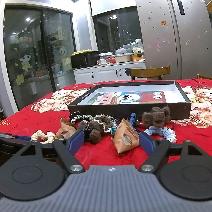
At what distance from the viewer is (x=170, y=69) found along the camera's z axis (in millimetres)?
1214

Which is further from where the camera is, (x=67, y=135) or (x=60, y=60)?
(x=60, y=60)

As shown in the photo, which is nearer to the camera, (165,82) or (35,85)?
(165,82)

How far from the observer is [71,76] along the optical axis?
91.04 inches

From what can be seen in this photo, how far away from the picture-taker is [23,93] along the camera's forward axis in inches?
55.96

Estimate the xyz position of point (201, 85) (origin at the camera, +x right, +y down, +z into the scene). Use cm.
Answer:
(41.6, -8.8, 40.3)

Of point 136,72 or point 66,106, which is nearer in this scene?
point 66,106

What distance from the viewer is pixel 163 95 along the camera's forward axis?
0.364 metres

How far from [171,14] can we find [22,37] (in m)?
1.972

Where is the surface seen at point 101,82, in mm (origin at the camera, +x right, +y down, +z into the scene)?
(-29, -141, 726)

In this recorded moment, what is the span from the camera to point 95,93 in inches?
19.05

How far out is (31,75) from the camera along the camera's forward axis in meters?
1.534

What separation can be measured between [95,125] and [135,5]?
2.390 metres

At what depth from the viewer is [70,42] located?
7.262 feet

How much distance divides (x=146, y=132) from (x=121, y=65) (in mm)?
1744

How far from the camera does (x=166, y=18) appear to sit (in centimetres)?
97.9

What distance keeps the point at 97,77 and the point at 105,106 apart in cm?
183.0
